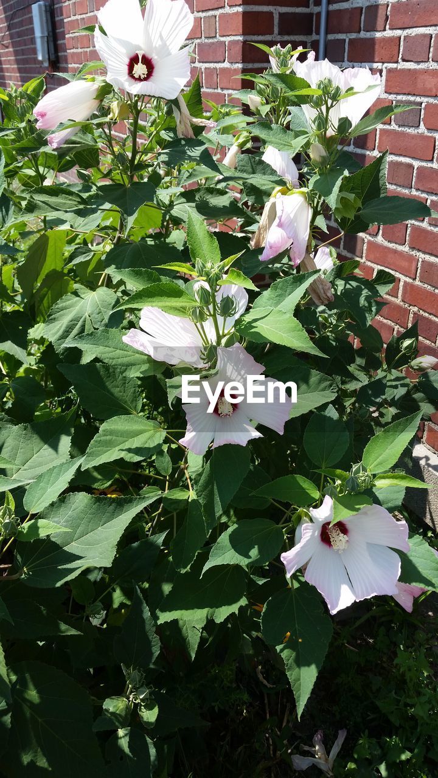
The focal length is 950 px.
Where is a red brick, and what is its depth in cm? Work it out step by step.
Position in the image: (407, 144)
Edges: (379, 138), (434, 149)
Span in pixels = sqrt((434 - 379)**2 + (149 - 138)**2) = 56 px
Real span ~ 17.0 cm
Depth = focal length * real span / span in pixels = 950 * 17.0 / 56 = 288.4 cm
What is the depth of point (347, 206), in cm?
185.9
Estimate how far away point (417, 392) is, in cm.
231.0
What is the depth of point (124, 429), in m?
1.72
